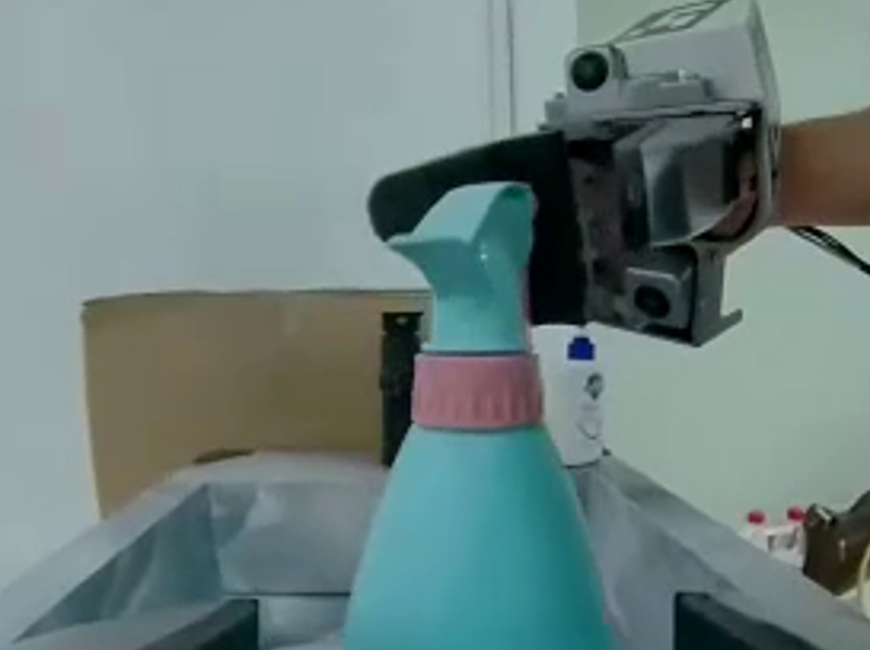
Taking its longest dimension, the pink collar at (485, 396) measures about 0.03 meters.
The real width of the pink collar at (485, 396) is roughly 0.02 meters.
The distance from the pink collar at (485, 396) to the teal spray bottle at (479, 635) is 0.06 meters.
